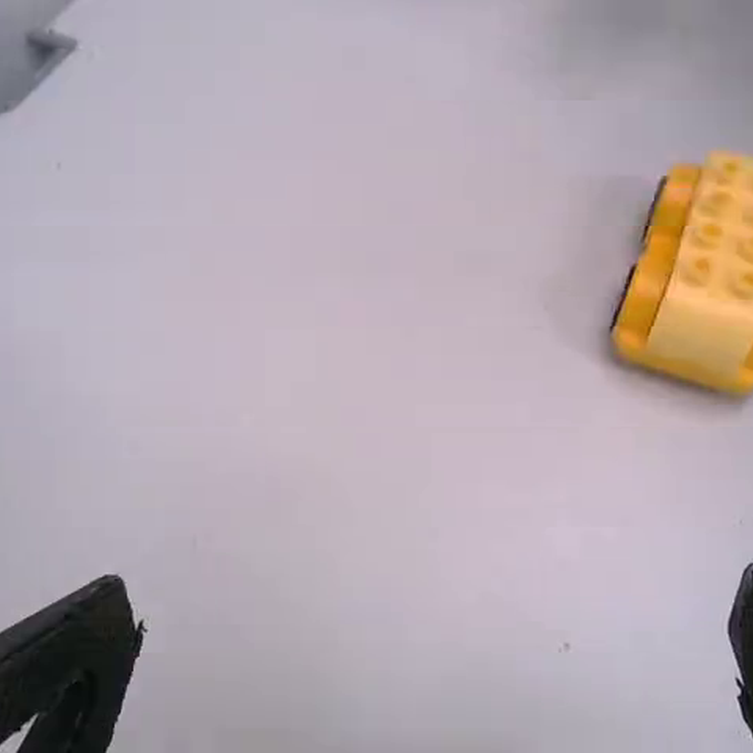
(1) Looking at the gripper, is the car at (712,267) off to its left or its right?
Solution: Right
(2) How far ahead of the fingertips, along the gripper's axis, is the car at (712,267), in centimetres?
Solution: Around 13.8 centimeters
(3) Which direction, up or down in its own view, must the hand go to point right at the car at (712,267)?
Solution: Up
